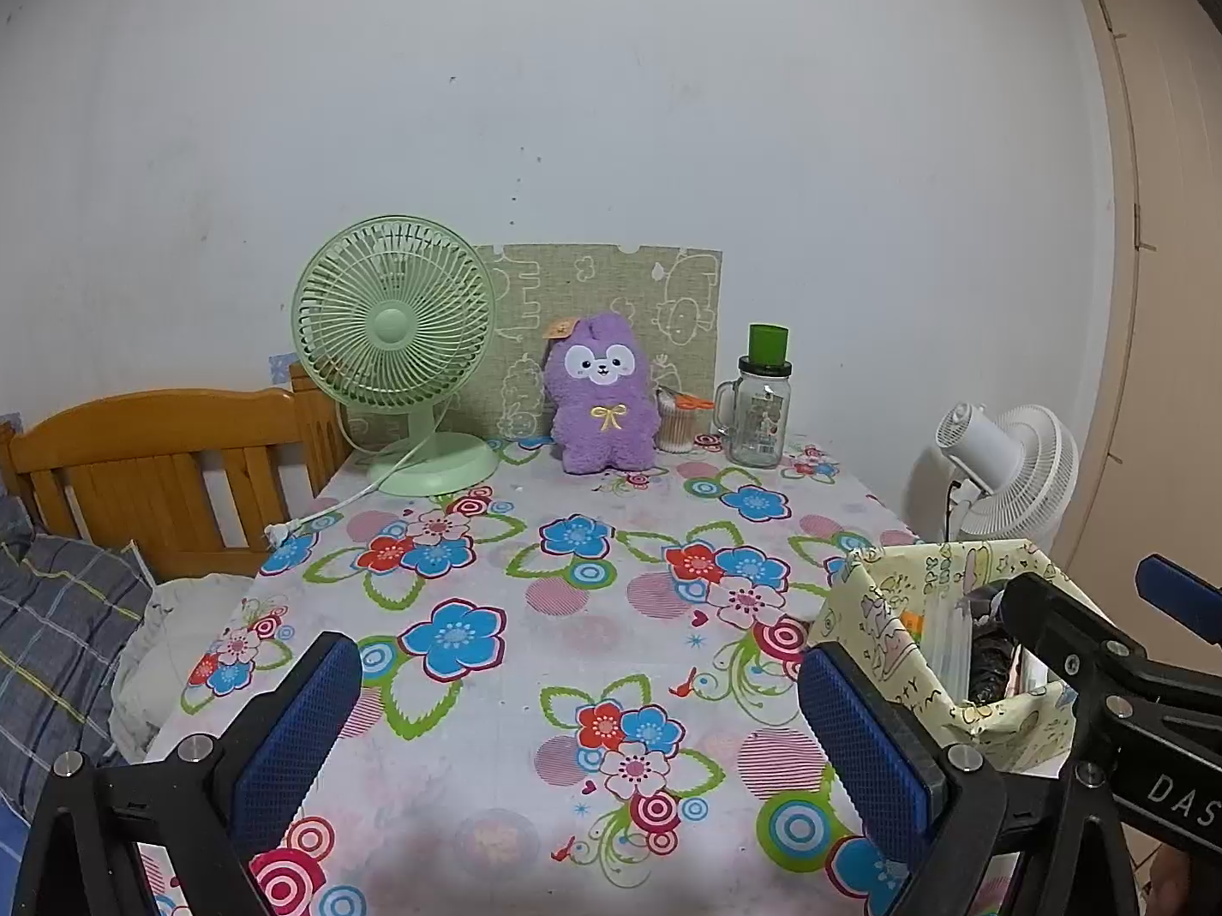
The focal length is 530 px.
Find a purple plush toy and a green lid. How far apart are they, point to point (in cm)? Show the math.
Purple plush toy: pixel (596, 373), depth ~ 66.4 cm
Green lid: pixel (768, 342), depth ~ 62.8 cm
Offset across the image ~ 22.3 cm
Depth offset = 66.4 - 62.8 = 3.6 cm
Straight-line distance = sqrt(offset across the image**2 + depth offset**2) = sqrt(22.3**2 + 3.6**2) = 22.6 cm
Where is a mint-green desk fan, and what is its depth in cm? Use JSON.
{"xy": [392, 314], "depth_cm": 47.9}
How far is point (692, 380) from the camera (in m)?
0.783
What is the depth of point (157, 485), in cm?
72.4
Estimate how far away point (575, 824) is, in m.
0.250
